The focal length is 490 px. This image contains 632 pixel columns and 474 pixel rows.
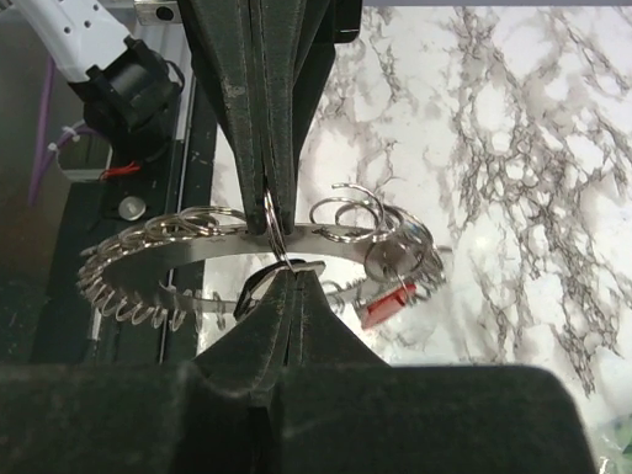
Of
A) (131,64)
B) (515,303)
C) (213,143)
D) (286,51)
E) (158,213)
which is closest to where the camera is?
(286,51)

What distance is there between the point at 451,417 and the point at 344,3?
0.16 m

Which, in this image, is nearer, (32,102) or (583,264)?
(583,264)

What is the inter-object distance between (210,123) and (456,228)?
12.82 inches

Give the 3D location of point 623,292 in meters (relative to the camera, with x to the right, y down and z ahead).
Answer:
(0.327, 0.059, 0.510)

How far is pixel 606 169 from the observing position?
0.58 m

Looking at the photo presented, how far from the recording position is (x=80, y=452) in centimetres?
3.1

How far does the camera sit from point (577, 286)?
513mm

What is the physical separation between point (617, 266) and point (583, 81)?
10.59 inches

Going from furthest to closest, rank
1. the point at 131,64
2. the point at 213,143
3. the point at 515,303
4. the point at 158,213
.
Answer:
the point at 213,143 → the point at 158,213 → the point at 515,303 → the point at 131,64

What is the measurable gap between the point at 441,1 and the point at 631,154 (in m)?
0.36

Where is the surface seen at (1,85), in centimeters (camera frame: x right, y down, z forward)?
(-41.4, -20.0, 62.5)

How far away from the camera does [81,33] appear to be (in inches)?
16.55

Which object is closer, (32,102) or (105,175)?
(105,175)

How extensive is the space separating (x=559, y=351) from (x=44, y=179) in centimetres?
59.6

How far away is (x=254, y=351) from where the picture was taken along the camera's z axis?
0.09 meters

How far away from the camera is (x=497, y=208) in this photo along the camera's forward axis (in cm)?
55.2

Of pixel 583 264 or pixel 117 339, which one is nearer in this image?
pixel 117 339

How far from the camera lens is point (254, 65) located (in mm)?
119

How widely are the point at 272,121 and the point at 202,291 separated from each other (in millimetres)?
411

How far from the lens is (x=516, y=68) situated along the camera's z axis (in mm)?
646

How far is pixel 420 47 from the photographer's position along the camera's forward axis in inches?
26.08

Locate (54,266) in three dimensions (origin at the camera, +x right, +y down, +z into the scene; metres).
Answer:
(-0.279, 0.031, 0.516)
